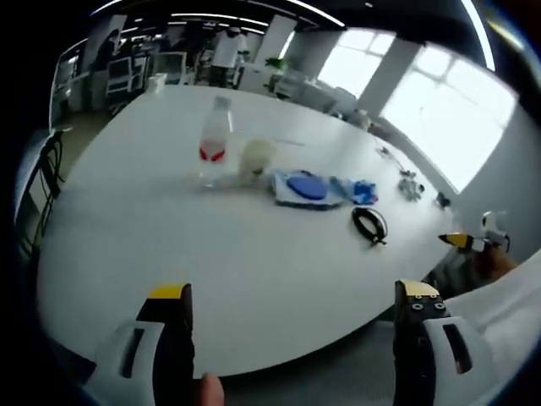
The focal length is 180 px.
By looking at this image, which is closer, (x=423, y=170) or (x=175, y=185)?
(x=175, y=185)

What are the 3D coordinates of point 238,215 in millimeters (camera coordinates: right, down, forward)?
(-88, 11, 314)

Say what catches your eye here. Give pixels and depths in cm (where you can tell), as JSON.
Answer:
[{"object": "bagged blue plate", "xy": [306, 188], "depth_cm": 42.4}, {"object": "clear bottle", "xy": [215, 150]}, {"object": "pale cup", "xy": [256, 157], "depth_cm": 31.3}, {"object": "coiled black cable", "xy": [369, 225]}, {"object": "blue packet", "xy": [356, 192], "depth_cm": 50.4}, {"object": "white oval table", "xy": [151, 228], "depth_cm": 22.5}]

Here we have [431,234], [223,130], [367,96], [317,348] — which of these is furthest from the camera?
[367,96]

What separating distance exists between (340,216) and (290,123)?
0.520m

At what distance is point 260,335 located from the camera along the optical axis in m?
0.194

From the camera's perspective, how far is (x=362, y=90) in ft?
8.324

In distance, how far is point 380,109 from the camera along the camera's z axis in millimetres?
2306

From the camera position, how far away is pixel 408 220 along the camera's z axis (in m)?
0.583

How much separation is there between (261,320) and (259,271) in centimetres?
7.7

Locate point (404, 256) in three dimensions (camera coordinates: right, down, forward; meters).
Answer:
(0.334, 0.137, 0.423)

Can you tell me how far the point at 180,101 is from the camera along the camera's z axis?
0.549 metres

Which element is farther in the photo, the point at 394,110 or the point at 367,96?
the point at 367,96

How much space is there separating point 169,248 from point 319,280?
0.816 feet

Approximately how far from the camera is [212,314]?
0.624 ft

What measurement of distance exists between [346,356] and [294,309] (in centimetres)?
12.2

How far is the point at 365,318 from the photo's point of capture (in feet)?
0.853

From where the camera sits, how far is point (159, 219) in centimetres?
24.2
